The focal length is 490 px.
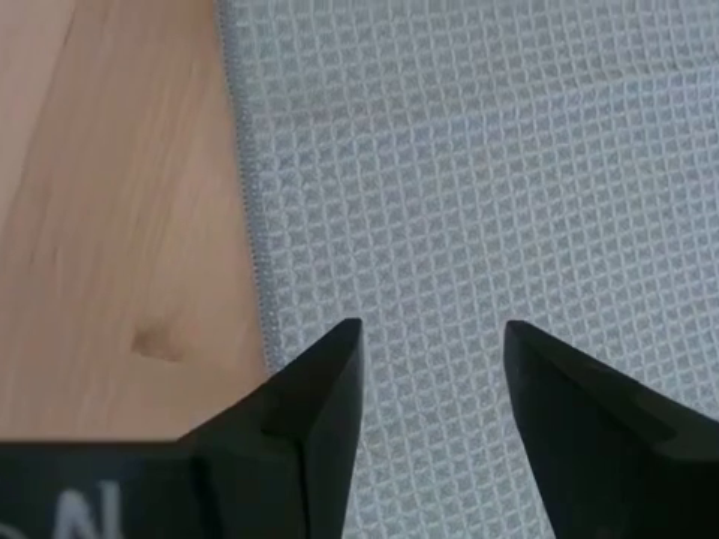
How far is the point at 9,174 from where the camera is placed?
0.515 ft

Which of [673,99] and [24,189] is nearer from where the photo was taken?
[24,189]

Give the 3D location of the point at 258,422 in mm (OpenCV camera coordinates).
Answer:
(-13, 20, 64)

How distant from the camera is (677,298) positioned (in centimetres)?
19.5

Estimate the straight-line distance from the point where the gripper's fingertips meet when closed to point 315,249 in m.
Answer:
0.074

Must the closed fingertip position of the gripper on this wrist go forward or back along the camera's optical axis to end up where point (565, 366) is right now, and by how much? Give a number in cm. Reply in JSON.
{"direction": "back", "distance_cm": 2.7}

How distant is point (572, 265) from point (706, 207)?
68 mm

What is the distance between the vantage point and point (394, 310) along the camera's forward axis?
0.176 meters

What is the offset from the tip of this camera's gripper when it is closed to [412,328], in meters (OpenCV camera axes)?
(0.005, 0.003, 0.068)

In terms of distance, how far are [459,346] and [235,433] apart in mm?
130

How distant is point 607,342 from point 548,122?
0.296ft

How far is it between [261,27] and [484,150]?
9.2 cm

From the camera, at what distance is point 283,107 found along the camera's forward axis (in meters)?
0.172

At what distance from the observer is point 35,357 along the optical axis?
0.156m

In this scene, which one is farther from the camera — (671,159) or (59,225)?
(671,159)

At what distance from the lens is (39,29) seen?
16.0 cm

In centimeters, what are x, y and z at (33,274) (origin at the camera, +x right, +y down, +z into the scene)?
(-10.3, 0.2, 15.7)

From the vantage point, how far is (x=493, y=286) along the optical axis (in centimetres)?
18.2

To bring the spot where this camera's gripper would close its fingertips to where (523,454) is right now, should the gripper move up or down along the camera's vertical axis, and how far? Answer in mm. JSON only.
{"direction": "down", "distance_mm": 52}

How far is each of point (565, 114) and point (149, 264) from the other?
16.4 centimetres

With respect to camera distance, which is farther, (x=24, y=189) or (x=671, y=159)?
(x=671, y=159)

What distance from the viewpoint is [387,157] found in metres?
0.177

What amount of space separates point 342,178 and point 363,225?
0.018 m

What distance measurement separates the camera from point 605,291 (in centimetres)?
19.0

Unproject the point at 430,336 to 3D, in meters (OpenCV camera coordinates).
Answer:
(0.026, 0.024, 0.178)
